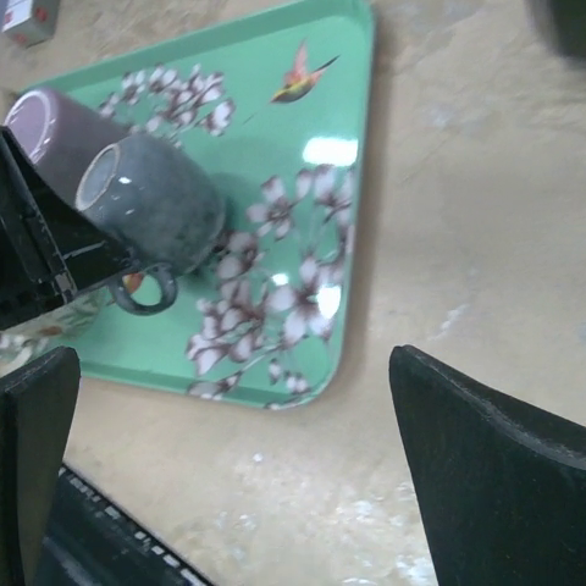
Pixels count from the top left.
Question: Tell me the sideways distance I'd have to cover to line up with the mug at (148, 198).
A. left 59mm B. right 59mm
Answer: A

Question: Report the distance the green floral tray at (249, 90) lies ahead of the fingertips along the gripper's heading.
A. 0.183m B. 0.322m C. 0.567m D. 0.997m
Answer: B

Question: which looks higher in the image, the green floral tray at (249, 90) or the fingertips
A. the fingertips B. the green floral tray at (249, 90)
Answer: B

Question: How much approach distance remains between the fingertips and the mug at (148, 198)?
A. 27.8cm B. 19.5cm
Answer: B

